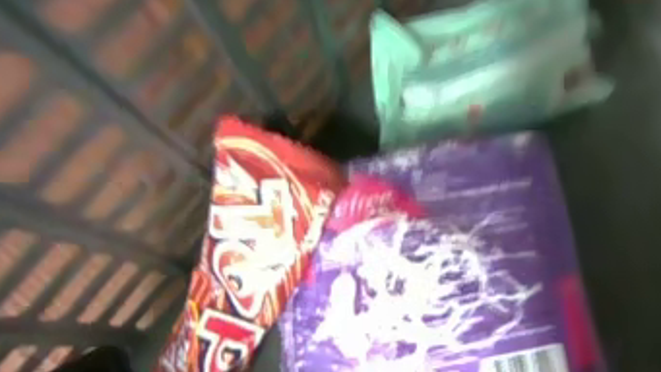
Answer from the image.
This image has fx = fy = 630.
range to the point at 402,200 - 26 centimetres
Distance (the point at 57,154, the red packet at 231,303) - 11 centimetres
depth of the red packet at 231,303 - 27 centimetres
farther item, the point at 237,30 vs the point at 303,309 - The point at 303,309
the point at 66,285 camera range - 22 centimetres
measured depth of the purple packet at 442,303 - 25 centimetres
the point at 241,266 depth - 26 centimetres
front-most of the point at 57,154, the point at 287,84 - The point at 57,154
